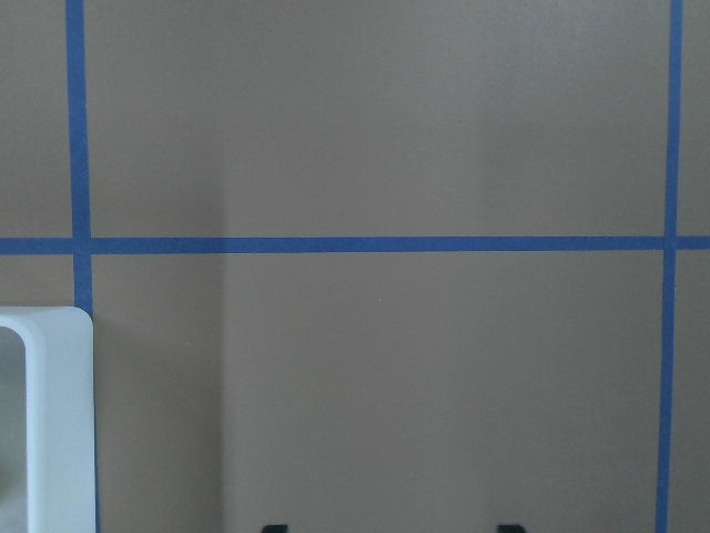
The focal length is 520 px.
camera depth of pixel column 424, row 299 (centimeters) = 34.8
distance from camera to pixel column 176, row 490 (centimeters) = 32.6
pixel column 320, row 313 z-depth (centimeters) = 33.6
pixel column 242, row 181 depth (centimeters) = 32.3
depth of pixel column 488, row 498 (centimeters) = 36.3
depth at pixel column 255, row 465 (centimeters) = 33.4
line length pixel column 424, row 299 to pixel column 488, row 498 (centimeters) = 14.9
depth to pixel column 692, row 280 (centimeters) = 38.3
